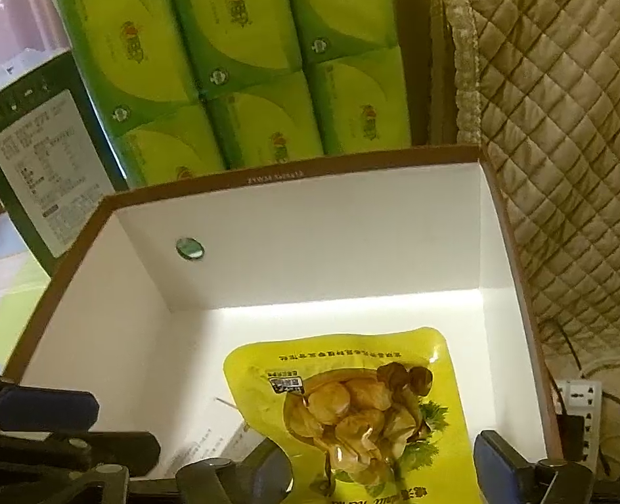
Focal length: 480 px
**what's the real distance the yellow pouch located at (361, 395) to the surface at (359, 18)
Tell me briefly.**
It comes to 318 millimetres.

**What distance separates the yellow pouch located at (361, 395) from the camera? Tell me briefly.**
The depth is 139 millimetres.

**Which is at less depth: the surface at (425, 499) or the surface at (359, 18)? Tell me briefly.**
That would be the surface at (425, 499).

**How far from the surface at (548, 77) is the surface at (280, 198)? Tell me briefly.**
About 303 millimetres.

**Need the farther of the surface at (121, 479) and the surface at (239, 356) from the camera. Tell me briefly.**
The surface at (239, 356), by depth.

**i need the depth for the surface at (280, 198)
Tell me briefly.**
Its depth is about 302 millimetres.

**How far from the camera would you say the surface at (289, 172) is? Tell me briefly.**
I'd say 290 millimetres.

